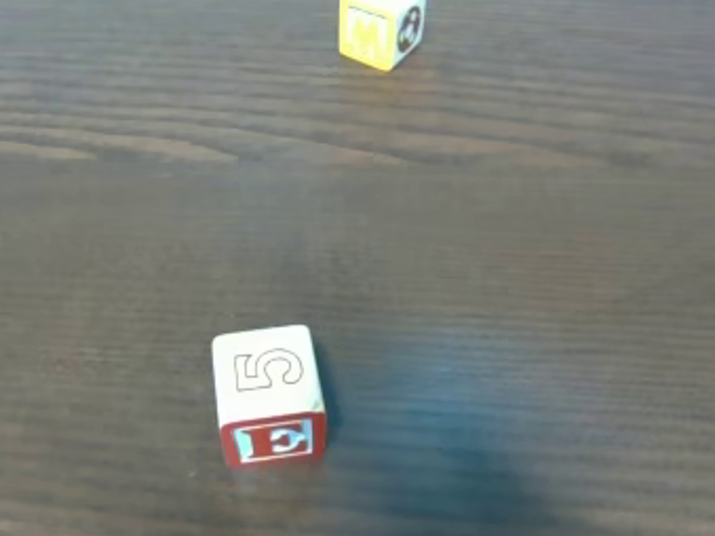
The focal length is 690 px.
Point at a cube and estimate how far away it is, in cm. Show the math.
Pixel: (393, 26)
Opposite edges: (341, 20), (425, 25)
Span in pixels = √((425 - 341)² + (25 - 20)²) = 84 px
Real span ≈ 4.1 cm
Depth = focal length × real span / span in pixels = 690 × 4.1 / 84 = 33.7 cm
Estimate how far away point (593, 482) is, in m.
0.213
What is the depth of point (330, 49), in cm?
34.1
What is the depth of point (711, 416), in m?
0.226
